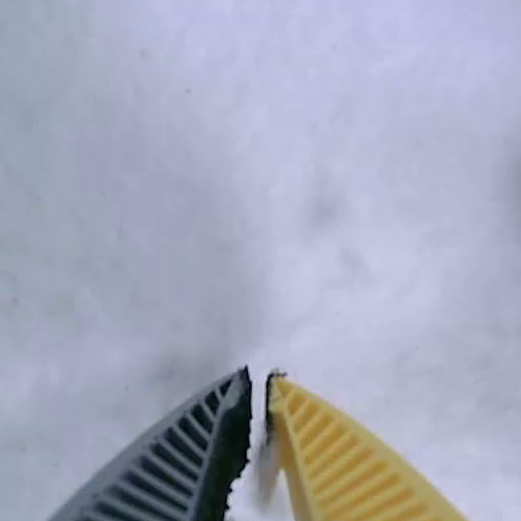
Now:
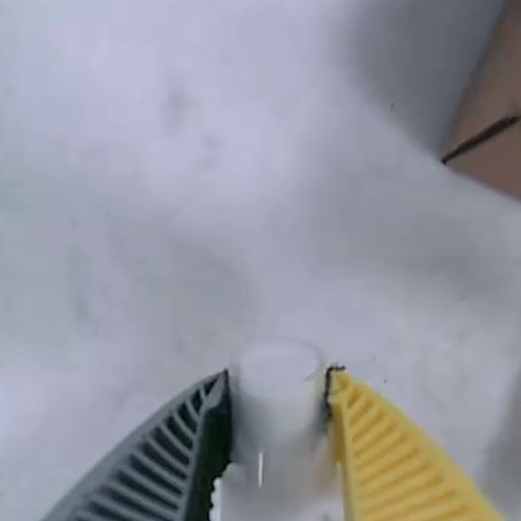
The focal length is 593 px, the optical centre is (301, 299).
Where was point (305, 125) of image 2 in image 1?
[460, 263]
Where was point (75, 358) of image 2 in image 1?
hidden
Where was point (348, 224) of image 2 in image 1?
[481, 379]
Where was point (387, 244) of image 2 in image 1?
[517, 408]
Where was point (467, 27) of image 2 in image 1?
out of view
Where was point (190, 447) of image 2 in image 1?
on the gripper
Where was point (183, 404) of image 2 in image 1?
on the gripper
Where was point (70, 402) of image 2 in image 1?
hidden
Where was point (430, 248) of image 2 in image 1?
out of view
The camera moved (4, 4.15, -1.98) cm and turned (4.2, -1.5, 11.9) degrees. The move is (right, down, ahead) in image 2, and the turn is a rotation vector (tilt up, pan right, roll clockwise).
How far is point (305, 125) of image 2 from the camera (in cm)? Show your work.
Same point in image 1: (460, 263)
Lens distortion: small
Corrected for the turn = (460, 263) rotated by (-4.2, 1.5, -11.9) degrees = (470, 272)
Shift in x = 470 - 305 = 165 px
Pixels from centre = 470 - 301 = 169 px
Depth = (focal length · move right - pixels from centre · move ahead) / shift = (593 · 4 - 169 · (-1.98)) / 165 = (2372 - (-334.62)) / 165 = 2706.62 / 165 = 16.4 cm
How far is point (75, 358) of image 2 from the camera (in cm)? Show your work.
Same point in image 1: hidden, so can't triangulate
Estimated depth ≈ 16.1 cm
